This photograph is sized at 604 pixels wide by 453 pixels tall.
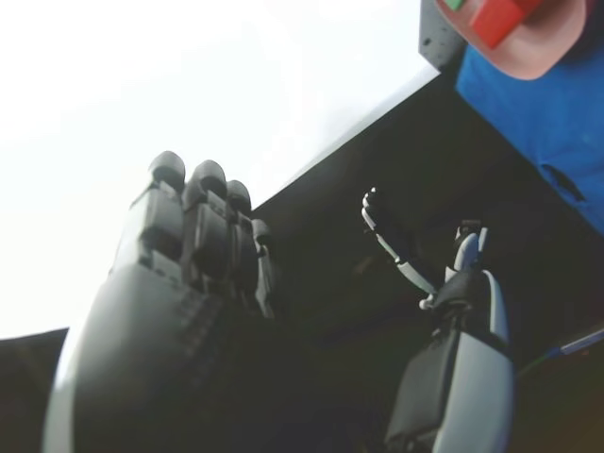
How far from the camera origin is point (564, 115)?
31.0 cm
